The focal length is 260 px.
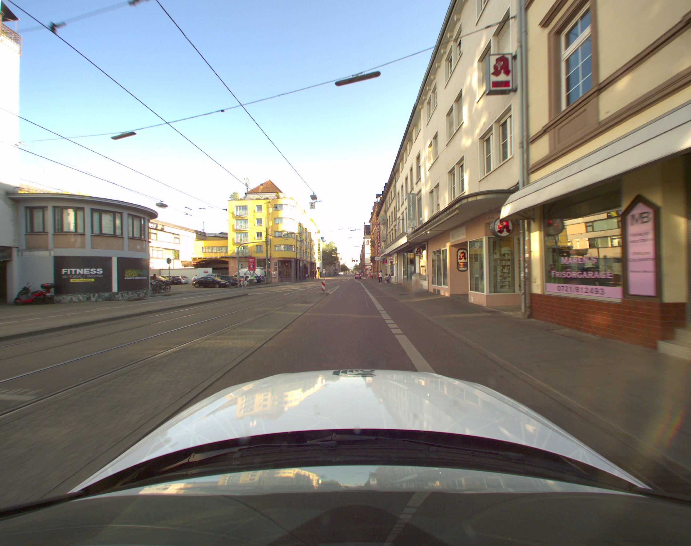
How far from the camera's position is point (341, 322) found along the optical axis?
790cm

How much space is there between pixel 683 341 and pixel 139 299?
2489 centimetres

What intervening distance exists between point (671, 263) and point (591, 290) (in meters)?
1.41

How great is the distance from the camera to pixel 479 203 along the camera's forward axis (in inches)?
338

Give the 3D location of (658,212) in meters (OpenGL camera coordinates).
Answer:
(5.15, 0.97, -4.32)

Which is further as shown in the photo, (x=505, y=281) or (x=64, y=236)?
(x=64, y=236)

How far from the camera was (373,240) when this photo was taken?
6417 cm

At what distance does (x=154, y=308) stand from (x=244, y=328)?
7.97 meters

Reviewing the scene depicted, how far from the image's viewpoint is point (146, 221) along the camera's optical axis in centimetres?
2001

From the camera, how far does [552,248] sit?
23.3ft

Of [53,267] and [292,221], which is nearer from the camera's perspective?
[53,267]

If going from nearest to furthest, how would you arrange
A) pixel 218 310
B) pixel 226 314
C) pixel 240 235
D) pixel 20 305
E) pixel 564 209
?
pixel 564 209 → pixel 226 314 → pixel 218 310 → pixel 20 305 → pixel 240 235

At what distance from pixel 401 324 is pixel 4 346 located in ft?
33.3

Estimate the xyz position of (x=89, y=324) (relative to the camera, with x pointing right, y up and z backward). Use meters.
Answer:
(-8.95, -1.79, -8.86)

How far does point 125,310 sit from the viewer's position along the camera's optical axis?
1199 centimetres

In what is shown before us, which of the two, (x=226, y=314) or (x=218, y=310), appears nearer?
(x=226, y=314)

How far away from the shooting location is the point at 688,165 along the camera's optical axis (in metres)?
4.25

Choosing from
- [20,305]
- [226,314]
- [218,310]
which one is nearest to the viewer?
[226,314]

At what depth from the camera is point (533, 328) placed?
6.16m

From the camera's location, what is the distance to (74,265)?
16196 millimetres

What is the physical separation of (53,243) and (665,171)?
86.5 ft

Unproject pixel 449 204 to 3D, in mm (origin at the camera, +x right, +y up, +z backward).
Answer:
(3486, 2331, -9075)

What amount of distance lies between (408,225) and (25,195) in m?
24.7
